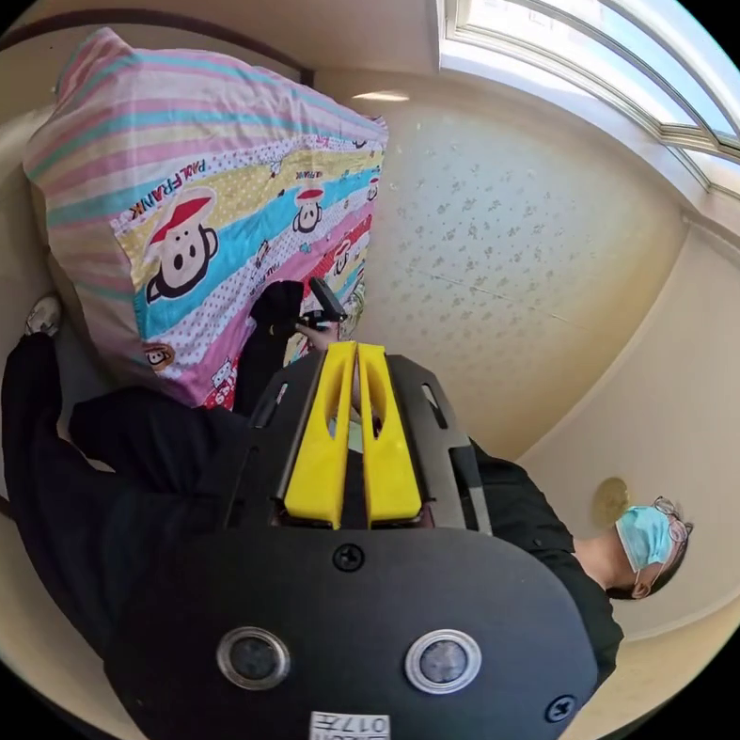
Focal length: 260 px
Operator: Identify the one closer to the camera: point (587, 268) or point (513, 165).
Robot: Point (513, 165) is the nearer one.
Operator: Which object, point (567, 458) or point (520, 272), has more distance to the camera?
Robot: I think point (567, 458).
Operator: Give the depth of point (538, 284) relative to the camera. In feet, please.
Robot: Depth: 5 ft.
